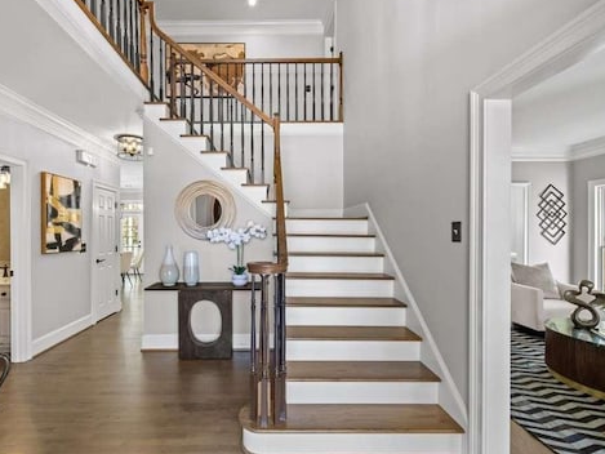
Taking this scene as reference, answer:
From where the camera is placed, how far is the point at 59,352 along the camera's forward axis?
393 centimetres

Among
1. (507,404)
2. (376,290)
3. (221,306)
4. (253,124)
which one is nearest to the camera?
(507,404)

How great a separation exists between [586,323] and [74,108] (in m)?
5.80

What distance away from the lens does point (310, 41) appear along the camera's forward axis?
22.2ft

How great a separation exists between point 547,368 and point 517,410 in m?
1.18

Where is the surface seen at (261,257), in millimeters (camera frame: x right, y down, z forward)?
(-512, 366, 4377)

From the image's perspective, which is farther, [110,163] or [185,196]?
[110,163]

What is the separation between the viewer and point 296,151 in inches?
217

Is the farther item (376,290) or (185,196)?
(185,196)

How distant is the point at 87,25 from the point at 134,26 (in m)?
1.66

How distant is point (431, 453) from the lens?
7.32 feet

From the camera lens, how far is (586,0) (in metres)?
1.49

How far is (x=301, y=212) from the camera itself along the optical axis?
546cm

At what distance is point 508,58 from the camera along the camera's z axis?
1902 mm

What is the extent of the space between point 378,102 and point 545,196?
182 inches

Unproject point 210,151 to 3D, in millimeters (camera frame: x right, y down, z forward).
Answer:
(-1104, -895, 4307)

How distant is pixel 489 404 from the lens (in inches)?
81.3

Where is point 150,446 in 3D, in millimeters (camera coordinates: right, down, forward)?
(-967, 1392, 2207)

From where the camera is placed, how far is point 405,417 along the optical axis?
2339 millimetres

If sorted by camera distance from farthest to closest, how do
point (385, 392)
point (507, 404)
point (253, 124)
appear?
1. point (253, 124)
2. point (385, 392)
3. point (507, 404)

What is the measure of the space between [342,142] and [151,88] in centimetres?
271

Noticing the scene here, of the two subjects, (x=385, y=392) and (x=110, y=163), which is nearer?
(x=385, y=392)

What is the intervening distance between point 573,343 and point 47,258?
547 centimetres
